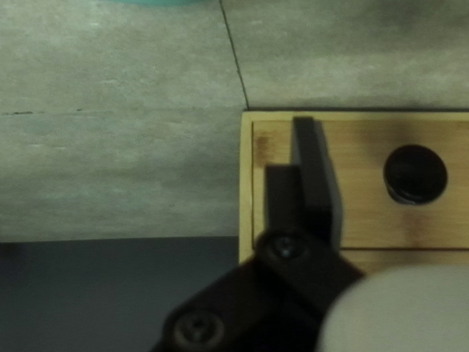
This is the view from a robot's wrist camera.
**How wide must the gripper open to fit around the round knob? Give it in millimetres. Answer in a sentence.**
A gripper closing on the round knob needs an opening of about 31 millimetres.

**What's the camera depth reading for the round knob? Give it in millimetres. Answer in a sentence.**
From the look of it, the round knob is 287 millimetres from the camera.

